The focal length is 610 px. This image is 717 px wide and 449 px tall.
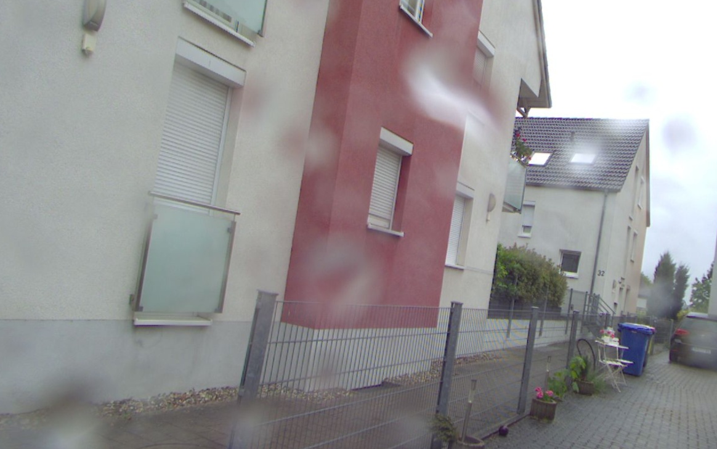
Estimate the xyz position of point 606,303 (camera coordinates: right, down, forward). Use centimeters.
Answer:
(1035, 314, 2433)

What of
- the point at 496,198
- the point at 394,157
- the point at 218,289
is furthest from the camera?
the point at 496,198

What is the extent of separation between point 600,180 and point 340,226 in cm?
2026

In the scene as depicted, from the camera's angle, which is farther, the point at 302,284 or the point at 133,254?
the point at 302,284

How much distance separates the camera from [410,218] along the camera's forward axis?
28.9ft

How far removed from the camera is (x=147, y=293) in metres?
5.89

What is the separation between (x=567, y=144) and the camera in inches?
1112

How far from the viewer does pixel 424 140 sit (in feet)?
29.3

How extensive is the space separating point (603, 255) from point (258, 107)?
20490 mm

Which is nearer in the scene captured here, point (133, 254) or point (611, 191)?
point (133, 254)

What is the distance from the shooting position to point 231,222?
21.7ft

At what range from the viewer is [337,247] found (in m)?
7.38

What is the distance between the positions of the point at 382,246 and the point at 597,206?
61.4ft

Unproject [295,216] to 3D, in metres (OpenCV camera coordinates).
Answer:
(-0.74, -0.09, 7.50)

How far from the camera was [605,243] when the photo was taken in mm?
23944

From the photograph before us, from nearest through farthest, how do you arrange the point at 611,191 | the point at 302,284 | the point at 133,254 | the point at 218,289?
the point at 133,254 → the point at 218,289 → the point at 302,284 → the point at 611,191

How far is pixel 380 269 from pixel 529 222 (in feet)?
62.8

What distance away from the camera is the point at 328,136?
7420mm

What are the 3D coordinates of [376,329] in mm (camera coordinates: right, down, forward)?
(252, 1378, 8291)

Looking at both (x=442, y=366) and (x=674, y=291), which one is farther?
(x=674, y=291)

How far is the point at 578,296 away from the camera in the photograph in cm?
2425

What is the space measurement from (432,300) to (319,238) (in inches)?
120

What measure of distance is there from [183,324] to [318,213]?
6.64ft
